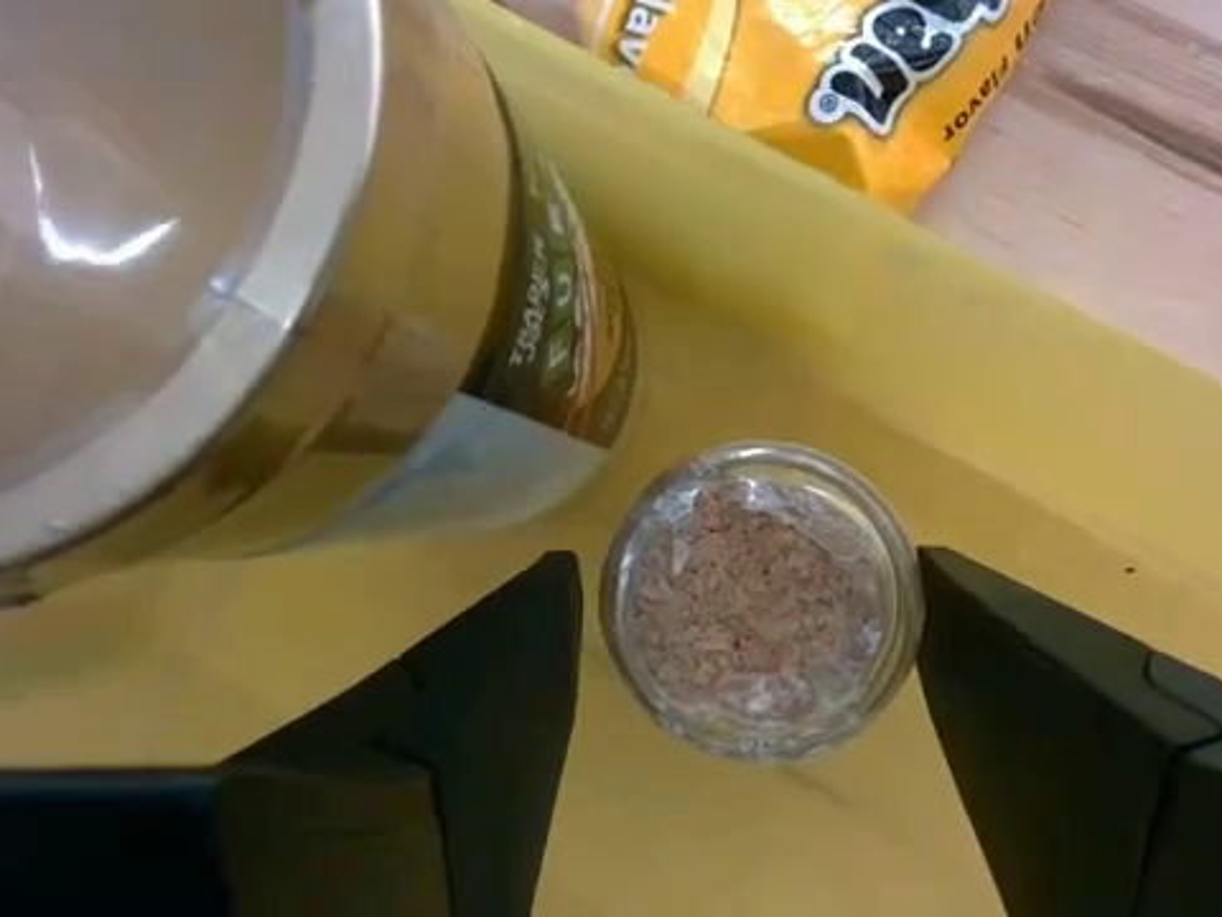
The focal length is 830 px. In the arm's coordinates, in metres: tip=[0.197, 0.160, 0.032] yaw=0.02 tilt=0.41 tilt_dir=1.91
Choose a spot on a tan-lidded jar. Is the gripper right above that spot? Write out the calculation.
Tan-lidded jar: pixel (759, 589)
Where the gripper would land: (765, 596)
Offset right in the image ~ 0.000 m
Offset up in the image ~ 0.003 m
Image right, in the arm's axes = (cos(yaw), sin(yaw)) = (cos(0.02), sin(0.02)) = (1.000, 0.020)
Image up, in the arm's axes = (-sin(yaw), cos(yaw)) = (-0.020, 1.000)
Move = offset right * image right + offset up * image up = 0.000 * (1.000, 0.020) + 0.003 * (-0.020, 1.000) = (0.000, 0.003) m
Target = tip + move = (0.197, 0.160) + (0.000, 0.003) = (0.197, 0.163) m
Distance to move = sqrt(0.000**2 + 0.003**2) = 0.003 m
Lined up (within 0.02 m)? 0.003 < 0.02, so yes
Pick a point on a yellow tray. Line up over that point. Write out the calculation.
Yellow tray: pixel (1065, 459)
Where the gripper would land: (765, 596)
Offset right in the image ~ 0.052 m
Offset up in the image ~ 0.019 m
Image right, in the arm's axes = (cos(yaw), sin(yaw)) = (cos(0.02), sin(0.02)) = (1.000, 0.020)
Image up, in the arm's axes = (-sin(yaw), cos(yaw)) = (-0.020, 1.000)
Move = offset right * image right + offset up * image up = 0.052 * (1.000, 0.020) + 0.019 * (-0.020, 1.000) = (0.052, 0.020) m
Target = tip + move = (0.197, 0.160) + (0.052, 0.020) = (0.249, 0.180) m
Distance to move = sqrt(0.052**2 + 0.020**2) = 0.056 m
Already lined up (within 0.02 m)? 0.056 >= 0.02, so no
